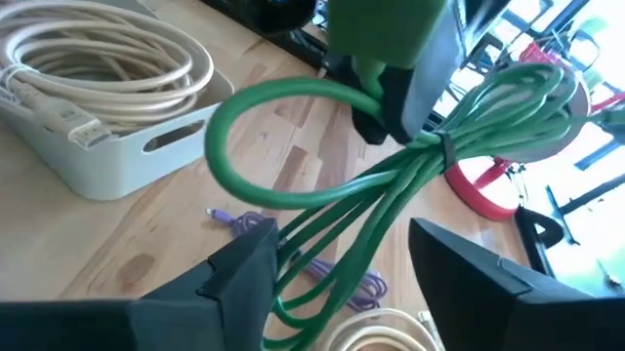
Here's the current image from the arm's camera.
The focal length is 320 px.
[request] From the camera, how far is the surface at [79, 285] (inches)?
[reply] 8.3 in.
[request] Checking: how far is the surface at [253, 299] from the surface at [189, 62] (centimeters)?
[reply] 23.2 cm.
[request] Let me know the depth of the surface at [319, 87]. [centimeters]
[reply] 7.3 cm.
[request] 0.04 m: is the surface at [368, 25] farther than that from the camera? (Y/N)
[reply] Y.
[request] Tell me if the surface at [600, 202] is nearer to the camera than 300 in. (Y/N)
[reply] Y.
